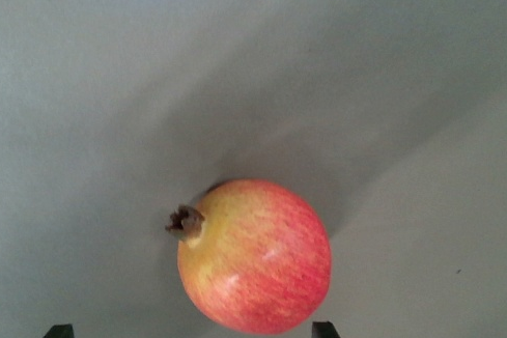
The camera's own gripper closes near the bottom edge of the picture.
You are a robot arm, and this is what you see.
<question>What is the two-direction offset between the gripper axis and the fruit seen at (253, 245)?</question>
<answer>Right by 2.5 centimetres and up by 3.3 centimetres.</answer>
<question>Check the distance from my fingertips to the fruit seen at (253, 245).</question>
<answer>4.3 centimetres.</answer>
